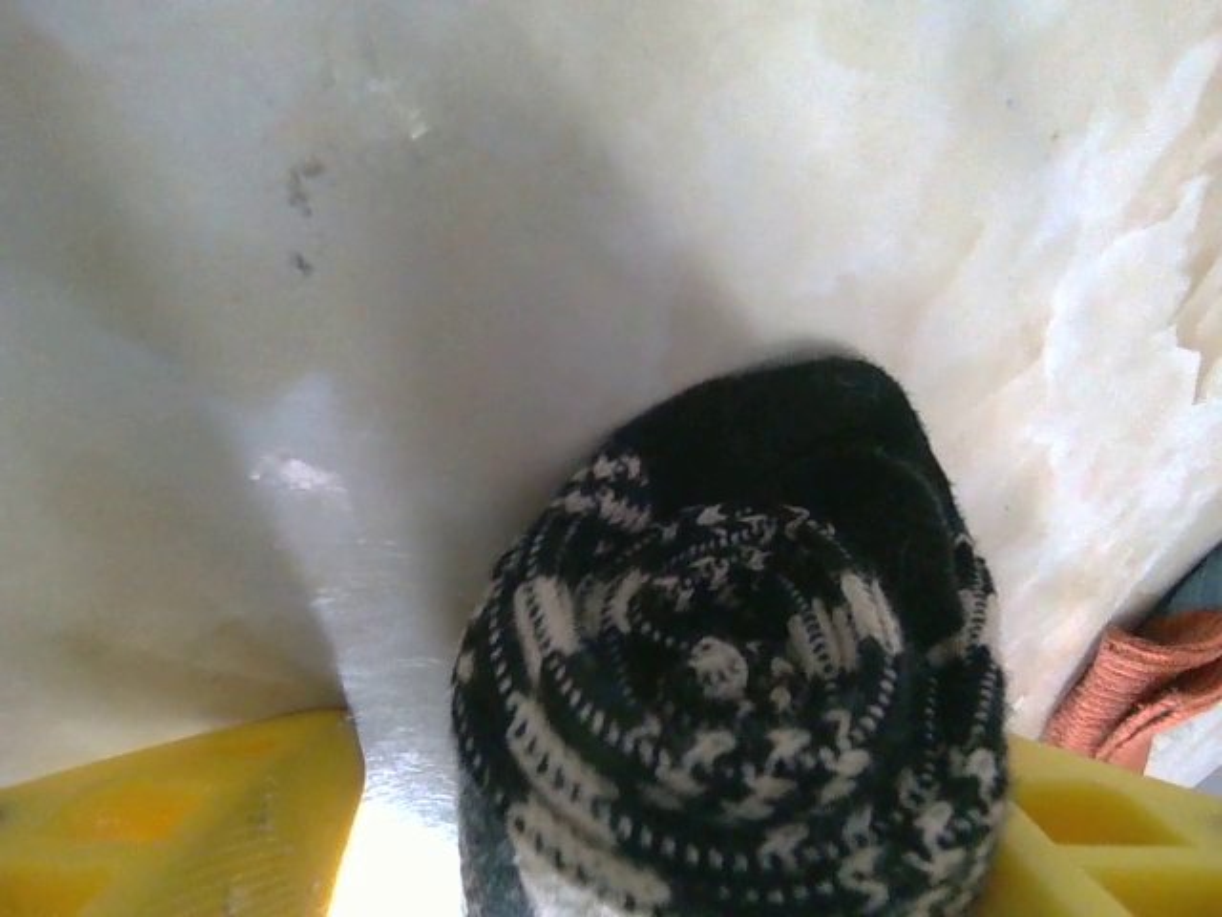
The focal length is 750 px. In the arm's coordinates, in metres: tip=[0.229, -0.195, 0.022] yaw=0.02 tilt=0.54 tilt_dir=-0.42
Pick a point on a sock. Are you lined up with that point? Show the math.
Sock: pixel (673, 774)
Going straight down, the gripper lands at: (560, 665)
Offset right in the image ~ -0.004 m
Offset up in the image ~ 0.027 m, after correcting for the viewing angle (in raw pixels, the point is below the landing spot)
Image right, in the arm's axes = (cos(yaw), sin(yaw)) = (cos(0.02), sin(0.02)) = (1.000, 0.020)
Image up, in the arm's axes = (-sin(yaw), cos(yaw)) = (-0.020, 1.000)
Move = offset right * image right + offset up * image up = -0.004 * (1.000, 0.020) + 0.027 * (-0.020, 1.000) = (-0.005, 0.027) m
Goal = tip + move = (0.229, -0.195) + (-0.005, 0.027) = (0.224, -0.168) m
Distance to move = sqrt((-0.005)**2 + 0.027**2) = 0.027 m
Lined up (within 0.02 m)? 0.027 >= 0.02, so no
